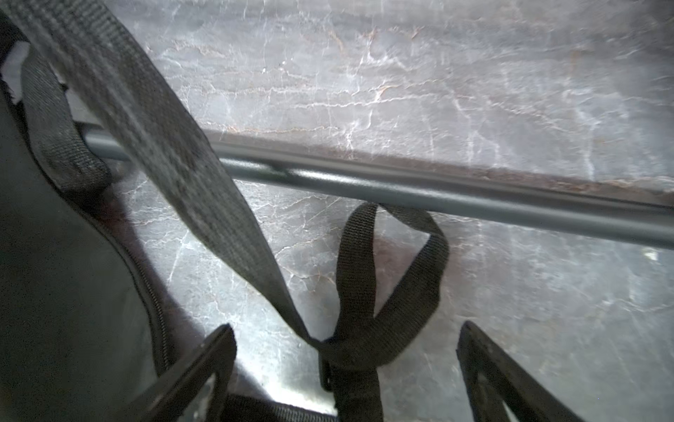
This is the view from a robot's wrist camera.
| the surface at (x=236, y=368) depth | 5.2 inches |
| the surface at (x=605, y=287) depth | 4.9 inches |
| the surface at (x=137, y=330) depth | 5.3 inches |
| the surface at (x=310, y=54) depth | 7.1 inches |
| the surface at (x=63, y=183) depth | 5.3 inches |
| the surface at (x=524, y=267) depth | 5.1 inches |
